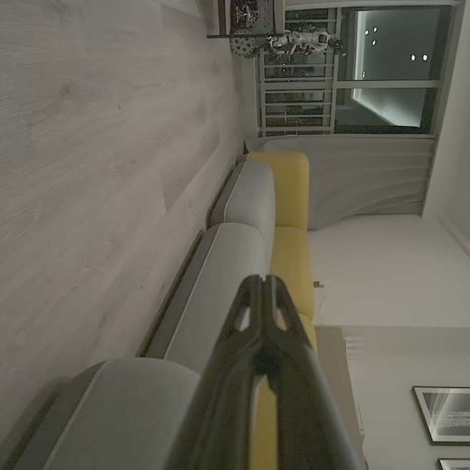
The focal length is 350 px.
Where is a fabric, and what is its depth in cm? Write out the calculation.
Pixel: (369, 168)
Edges: (342, 134), (345, 217)
Size in pixels = √((345 - 342)² + (217 - 134)²) = 83 px
Actual size ≈ 93.2 cm
Depth = focal length · actual size / size in pixels = 350 · 93.2 / 83 = 393.0 cm
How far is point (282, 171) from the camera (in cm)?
307.9
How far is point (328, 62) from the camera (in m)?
3.742
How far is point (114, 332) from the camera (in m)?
0.992
